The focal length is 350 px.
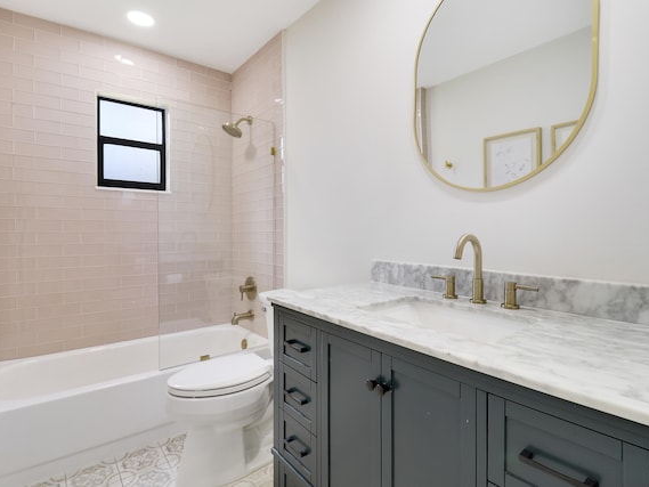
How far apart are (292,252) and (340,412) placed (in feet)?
4.66

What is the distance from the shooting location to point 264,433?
81.5 inches

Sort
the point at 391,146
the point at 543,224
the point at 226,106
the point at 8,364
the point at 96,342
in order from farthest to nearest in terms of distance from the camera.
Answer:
the point at 226,106, the point at 96,342, the point at 8,364, the point at 391,146, the point at 543,224

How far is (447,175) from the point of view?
4.82ft

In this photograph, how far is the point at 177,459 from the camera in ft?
6.38

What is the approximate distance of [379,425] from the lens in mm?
993

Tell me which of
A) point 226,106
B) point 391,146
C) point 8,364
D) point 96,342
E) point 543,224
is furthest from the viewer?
point 226,106

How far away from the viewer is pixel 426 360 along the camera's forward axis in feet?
2.84

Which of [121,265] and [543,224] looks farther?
[121,265]

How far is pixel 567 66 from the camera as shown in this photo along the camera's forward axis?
114 cm

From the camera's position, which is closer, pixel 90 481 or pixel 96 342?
pixel 90 481

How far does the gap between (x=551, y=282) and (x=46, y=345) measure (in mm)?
3054

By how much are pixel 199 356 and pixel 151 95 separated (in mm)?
2093

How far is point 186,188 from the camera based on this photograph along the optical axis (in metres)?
2.63

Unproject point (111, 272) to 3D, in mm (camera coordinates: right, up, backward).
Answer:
(-1651, -220, -2694)

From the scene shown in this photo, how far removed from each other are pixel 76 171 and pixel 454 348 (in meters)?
2.85

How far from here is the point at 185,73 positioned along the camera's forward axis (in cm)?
298

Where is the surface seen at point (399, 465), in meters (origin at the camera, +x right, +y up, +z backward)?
(0.20, -0.60, -0.94)

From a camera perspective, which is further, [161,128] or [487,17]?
[161,128]

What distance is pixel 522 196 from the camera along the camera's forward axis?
1.25m

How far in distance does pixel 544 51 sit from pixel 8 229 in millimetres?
3110

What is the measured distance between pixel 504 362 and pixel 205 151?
2.53 metres

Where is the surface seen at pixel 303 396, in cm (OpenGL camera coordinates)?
(-8, -57, -130)
